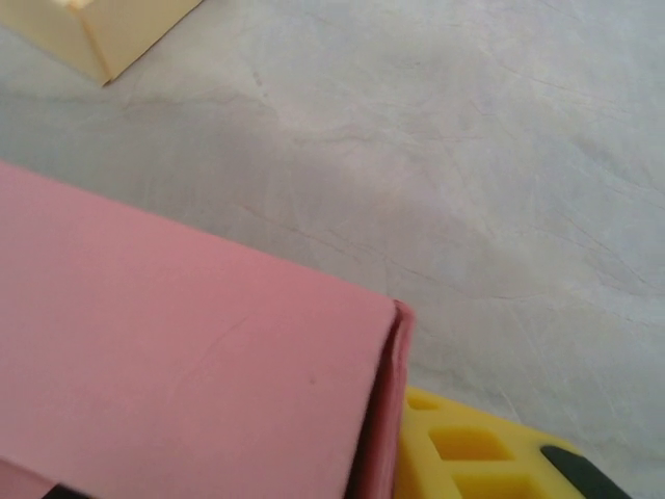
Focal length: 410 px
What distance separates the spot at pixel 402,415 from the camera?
7.1 cm from the camera.
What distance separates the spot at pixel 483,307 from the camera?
18.8 cm from the camera.
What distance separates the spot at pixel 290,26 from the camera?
23.2 cm from the camera.
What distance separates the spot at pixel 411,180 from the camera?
20.7 cm from the camera.
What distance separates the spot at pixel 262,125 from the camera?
20.7 cm from the camera.
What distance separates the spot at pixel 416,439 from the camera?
6.5 cm from the camera.
